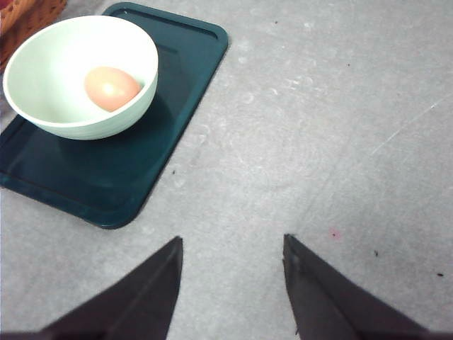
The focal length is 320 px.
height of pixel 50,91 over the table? 2.9 cm
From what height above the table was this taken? 27.7 cm
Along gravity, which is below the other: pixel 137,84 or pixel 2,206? pixel 2,206
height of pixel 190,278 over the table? 0.0 cm
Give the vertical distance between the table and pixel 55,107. 2.2 cm
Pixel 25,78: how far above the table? 5.3 cm
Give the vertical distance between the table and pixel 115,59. 3.0 cm
